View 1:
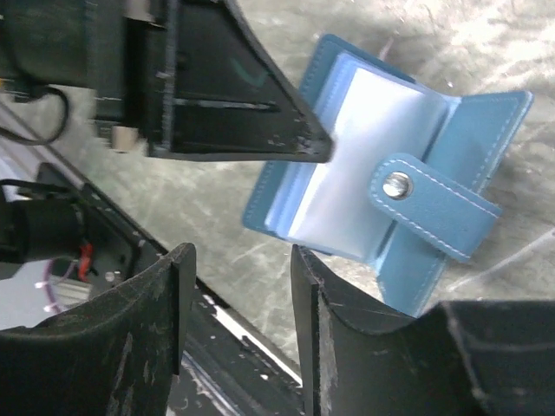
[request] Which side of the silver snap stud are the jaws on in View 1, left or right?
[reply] left
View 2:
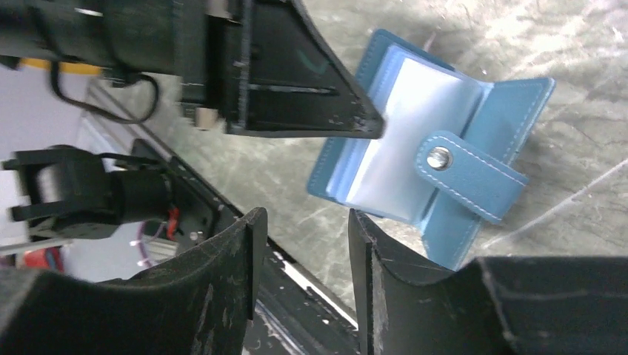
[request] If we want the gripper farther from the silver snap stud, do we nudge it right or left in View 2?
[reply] left
